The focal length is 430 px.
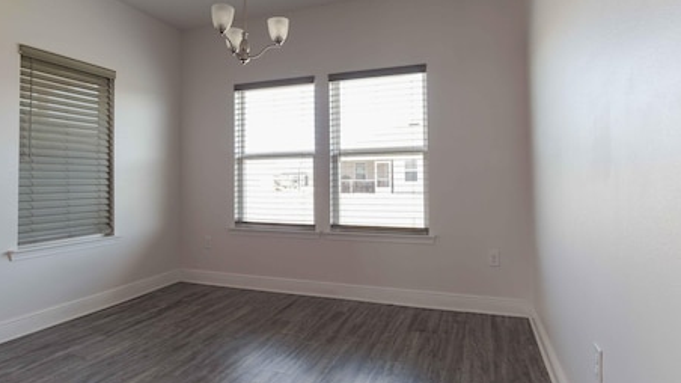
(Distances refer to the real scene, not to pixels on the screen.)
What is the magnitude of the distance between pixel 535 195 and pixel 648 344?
2191mm

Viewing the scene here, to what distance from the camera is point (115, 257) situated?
3859 mm

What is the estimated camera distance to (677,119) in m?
1.01

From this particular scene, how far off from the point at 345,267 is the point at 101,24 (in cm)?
315

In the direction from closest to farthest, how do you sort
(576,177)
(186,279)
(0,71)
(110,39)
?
(576,177) → (0,71) → (110,39) → (186,279)

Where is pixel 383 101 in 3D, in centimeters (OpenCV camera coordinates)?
(38, -83, 400)

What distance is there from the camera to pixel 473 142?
378 centimetres

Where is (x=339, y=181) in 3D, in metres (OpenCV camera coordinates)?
(-0.02, -0.10, 4.15)

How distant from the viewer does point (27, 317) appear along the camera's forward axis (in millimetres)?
3050

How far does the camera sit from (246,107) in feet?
14.6

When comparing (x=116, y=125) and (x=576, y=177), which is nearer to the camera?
(x=576, y=177)

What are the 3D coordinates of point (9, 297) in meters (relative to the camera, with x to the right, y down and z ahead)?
(-2.38, 0.77, 2.93)

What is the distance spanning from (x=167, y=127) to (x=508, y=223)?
11.3 ft

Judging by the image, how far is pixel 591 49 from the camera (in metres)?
1.66

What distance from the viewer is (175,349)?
112 inches

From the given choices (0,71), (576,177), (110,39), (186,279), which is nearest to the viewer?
(576,177)

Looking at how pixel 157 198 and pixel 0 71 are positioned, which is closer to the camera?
pixel 0 71

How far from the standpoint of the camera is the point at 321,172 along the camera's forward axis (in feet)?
13.7

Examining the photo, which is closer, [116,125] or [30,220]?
[30,220]

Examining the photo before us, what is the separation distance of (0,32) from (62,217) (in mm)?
1476

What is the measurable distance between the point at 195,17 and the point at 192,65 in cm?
54

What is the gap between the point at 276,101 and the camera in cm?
434

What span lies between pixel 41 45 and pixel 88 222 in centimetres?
150
